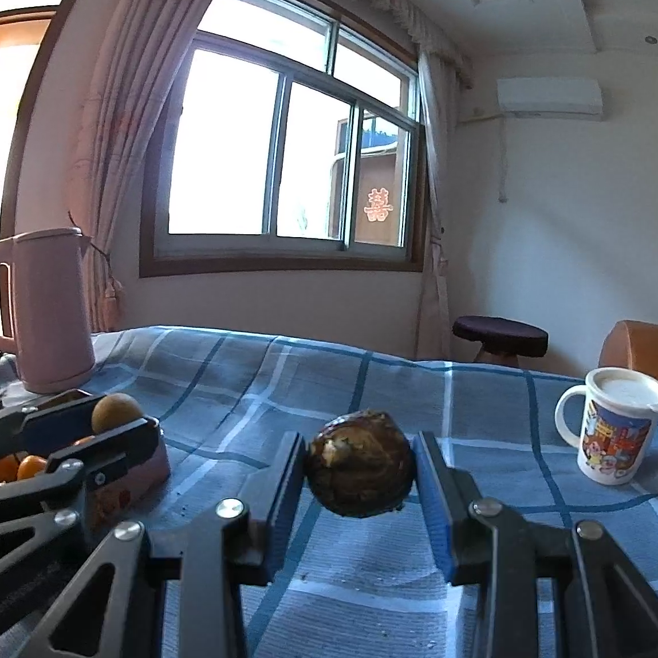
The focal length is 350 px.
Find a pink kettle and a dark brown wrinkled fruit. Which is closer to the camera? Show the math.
Pink kettle: at (59, 366), depth ~ 36.0 cm
Dark brown wrinkled fruit: at (358, 465), depth ~ 10.6 cm
Compare the depths: 10.6 < 36.0
Answer: dark brown wrinkled fruit
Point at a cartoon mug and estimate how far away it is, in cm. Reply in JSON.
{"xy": [625, 405], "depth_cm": 23.5}
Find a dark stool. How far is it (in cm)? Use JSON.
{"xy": [504, 338], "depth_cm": 189.4}
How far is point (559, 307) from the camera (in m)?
2.10
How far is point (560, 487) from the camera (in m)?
0.27
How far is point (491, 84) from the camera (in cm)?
197.8
